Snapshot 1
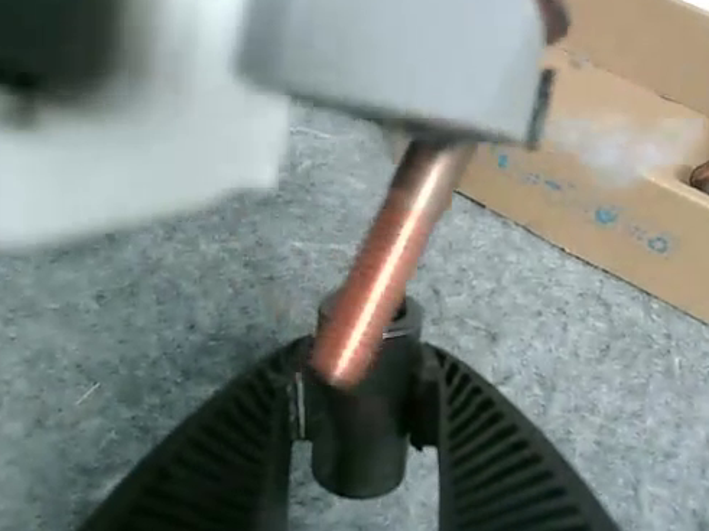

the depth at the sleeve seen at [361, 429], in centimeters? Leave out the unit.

11.6

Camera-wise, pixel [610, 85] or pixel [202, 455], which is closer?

pixel [202, 455]

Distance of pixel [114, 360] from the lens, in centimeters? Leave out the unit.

20.4

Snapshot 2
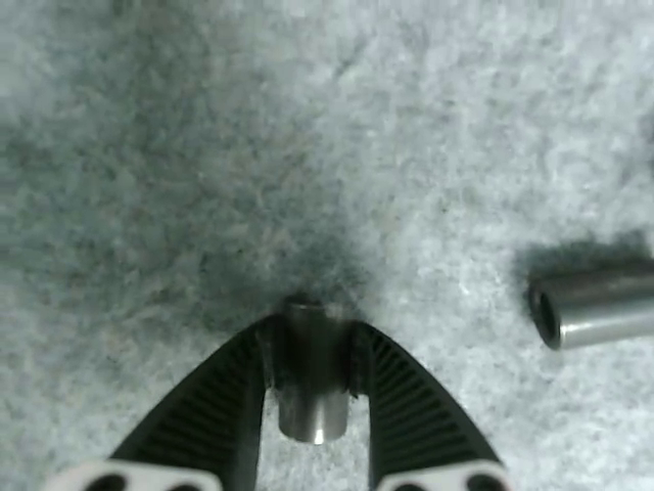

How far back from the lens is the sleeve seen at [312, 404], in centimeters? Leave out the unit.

10.9

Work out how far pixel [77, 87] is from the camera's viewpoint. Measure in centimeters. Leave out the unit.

11.3

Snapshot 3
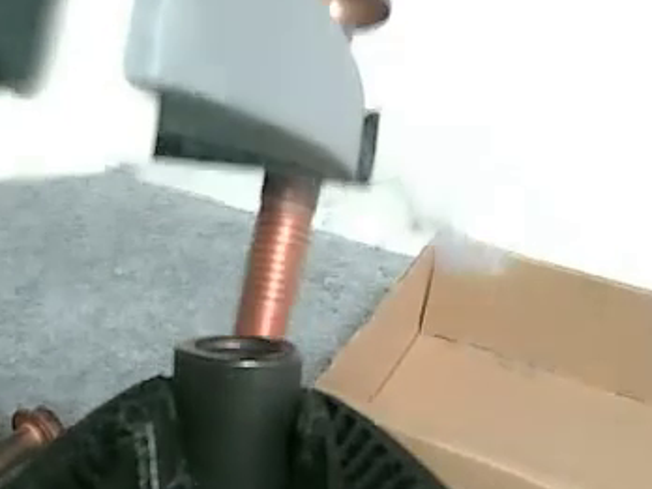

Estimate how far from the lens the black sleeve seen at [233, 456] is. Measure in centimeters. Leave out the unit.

11.2

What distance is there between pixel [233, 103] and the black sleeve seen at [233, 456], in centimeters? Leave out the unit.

4.8

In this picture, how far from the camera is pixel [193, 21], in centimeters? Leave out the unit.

8.5

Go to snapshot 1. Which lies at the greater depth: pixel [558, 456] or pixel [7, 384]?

pixel [7, 384]

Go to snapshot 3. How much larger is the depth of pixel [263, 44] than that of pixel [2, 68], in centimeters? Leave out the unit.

2.7

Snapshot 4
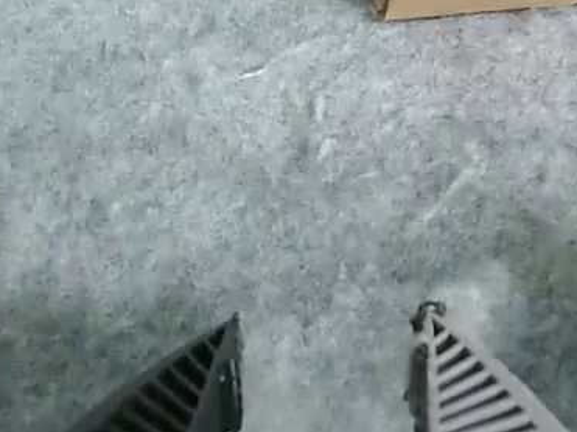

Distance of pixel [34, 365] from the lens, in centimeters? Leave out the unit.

17.5

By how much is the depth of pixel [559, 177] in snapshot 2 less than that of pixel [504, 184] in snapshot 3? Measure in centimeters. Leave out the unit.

34.7

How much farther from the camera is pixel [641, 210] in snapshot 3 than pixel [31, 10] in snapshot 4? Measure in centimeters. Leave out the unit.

21.7

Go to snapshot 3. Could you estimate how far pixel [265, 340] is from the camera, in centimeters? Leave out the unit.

12.5

